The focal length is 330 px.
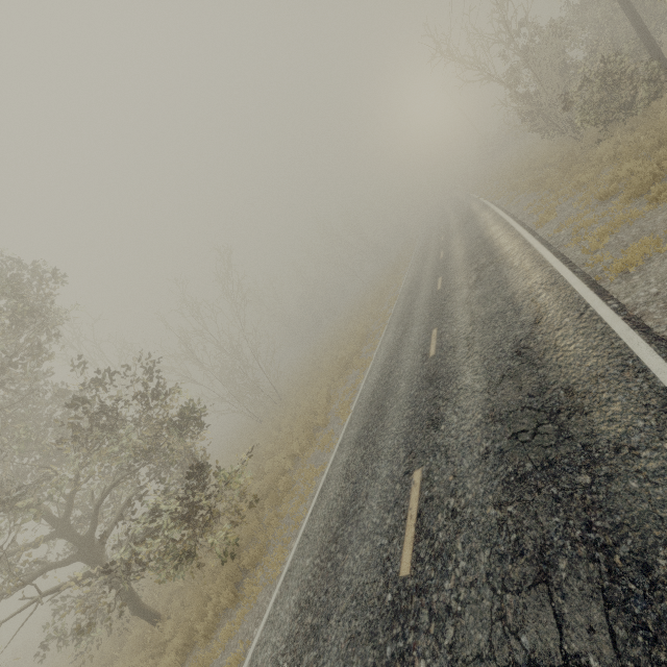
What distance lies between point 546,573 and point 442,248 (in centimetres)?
2049

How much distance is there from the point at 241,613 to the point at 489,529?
6.22 m

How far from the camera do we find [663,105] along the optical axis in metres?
9.80

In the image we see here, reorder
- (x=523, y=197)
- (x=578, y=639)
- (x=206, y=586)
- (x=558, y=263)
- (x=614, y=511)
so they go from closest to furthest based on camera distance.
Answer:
(x=578, y=639) → (x=614, y=511) → (x=558, y=263) → (x=206, y=586) → (x=523, y=197)

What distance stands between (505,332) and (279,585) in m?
7.00

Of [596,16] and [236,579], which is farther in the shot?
[596,16]

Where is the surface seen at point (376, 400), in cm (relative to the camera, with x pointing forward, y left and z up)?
(1009, -131, -203)

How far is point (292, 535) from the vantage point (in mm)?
8281

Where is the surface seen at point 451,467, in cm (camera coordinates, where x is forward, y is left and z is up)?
(524, -186, -211)

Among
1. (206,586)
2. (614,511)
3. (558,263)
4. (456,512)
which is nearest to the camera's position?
(614,511)

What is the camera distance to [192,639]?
26.7 ft

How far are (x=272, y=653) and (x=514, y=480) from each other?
4.69 m

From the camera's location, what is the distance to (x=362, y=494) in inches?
263

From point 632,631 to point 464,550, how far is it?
5.53ft

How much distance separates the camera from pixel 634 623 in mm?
2498

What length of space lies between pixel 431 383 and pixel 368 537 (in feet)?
12.3

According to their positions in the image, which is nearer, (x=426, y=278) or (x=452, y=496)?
(x=452, y=496)

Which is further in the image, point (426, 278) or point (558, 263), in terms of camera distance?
point (426, 278)

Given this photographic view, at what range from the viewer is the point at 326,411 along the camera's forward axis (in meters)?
14.4

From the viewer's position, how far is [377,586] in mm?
4574
